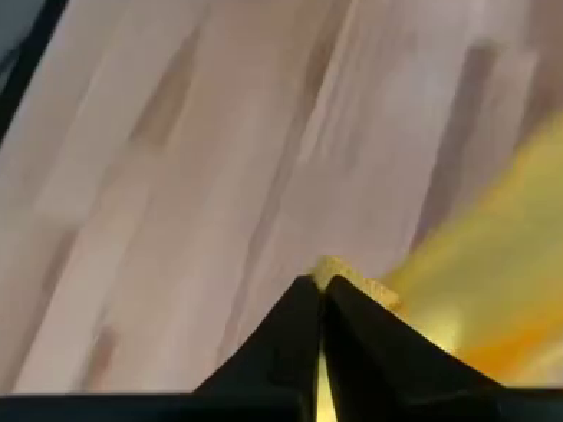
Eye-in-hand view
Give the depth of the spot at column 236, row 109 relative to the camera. 32.9 centimeters or so.
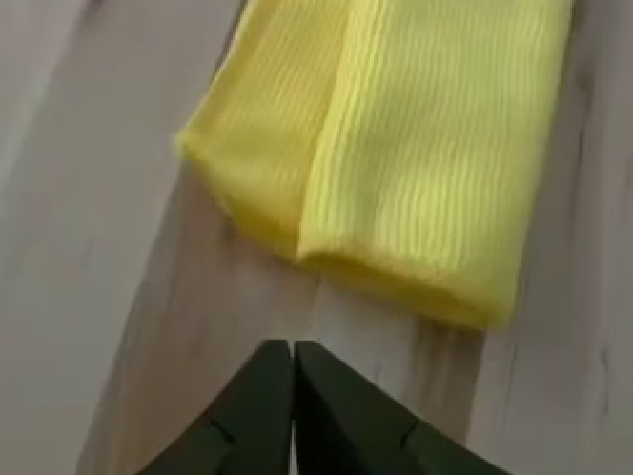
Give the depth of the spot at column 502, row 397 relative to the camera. 16.1 centimeters or so.
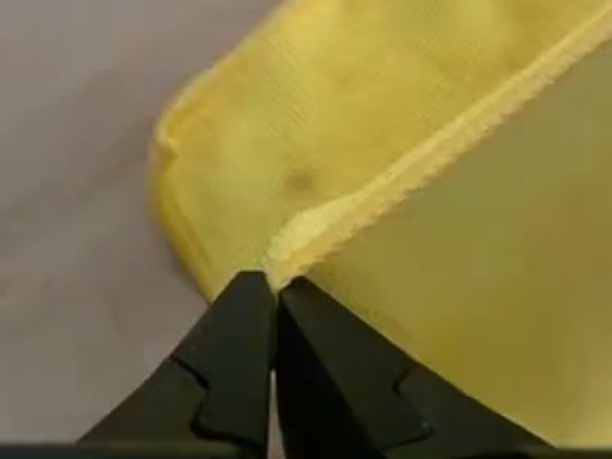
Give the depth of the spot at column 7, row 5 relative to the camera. 17.1 centimeters or so.
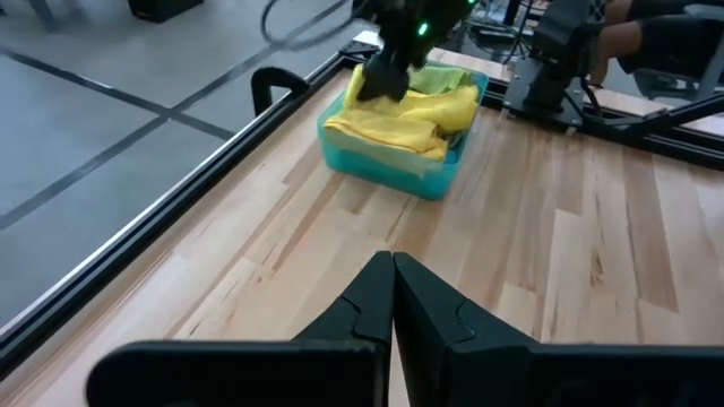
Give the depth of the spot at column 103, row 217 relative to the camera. 149.3 centimeters or so.
